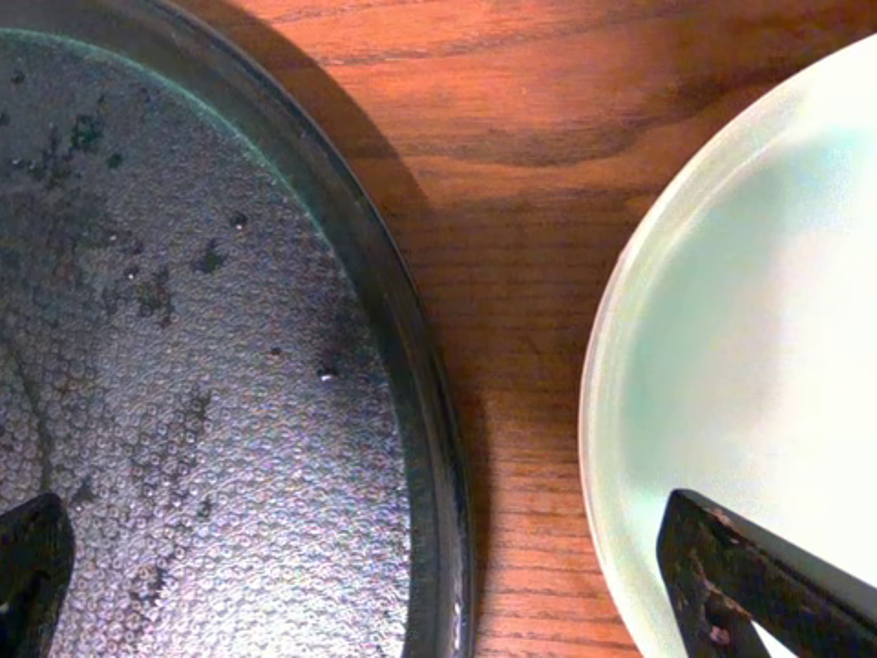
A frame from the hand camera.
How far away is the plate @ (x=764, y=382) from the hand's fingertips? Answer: 12 cm.
